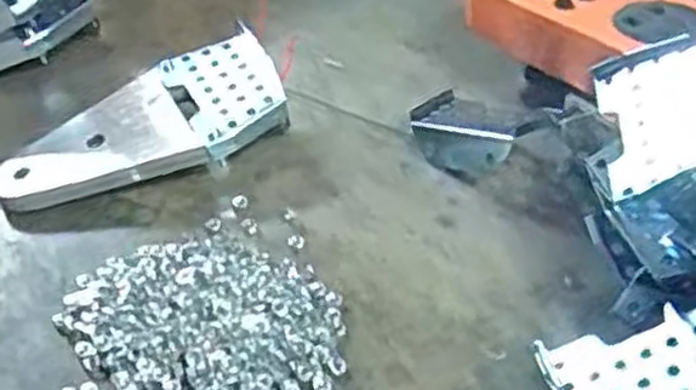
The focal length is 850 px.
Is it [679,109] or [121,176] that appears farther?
[121,176]

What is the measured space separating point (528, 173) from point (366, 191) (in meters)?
0.078

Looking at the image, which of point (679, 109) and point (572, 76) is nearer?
point (679, 109)

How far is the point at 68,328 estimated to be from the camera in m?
0.336

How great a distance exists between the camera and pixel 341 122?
1.425ft

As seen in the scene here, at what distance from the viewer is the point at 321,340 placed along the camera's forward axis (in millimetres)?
333

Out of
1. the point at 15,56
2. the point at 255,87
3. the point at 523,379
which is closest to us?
the point at 523,379

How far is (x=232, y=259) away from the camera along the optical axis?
0.358 metres

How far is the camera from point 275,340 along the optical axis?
32.8 cm

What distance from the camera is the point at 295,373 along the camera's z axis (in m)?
0.322

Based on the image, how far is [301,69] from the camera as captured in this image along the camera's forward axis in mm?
459

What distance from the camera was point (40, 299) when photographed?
35.1 cm

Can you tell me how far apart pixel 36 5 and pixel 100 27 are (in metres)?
0.052

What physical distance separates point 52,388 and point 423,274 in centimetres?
15.5

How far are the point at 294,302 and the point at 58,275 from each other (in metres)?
0.103

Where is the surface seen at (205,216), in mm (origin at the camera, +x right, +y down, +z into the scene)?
(-65, 10, 386)

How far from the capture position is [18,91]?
17.84 inches

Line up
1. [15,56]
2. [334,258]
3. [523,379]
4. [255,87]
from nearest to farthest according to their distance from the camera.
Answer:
[523,379], [334,258], [255,87], [15,56]

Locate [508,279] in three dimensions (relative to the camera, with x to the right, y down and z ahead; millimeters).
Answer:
(68, 35, 360)

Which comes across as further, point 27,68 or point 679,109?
point 27,68

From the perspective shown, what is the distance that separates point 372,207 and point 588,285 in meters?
0.100

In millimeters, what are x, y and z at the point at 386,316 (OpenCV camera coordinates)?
(15, 49, 346)

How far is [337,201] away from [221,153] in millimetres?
58
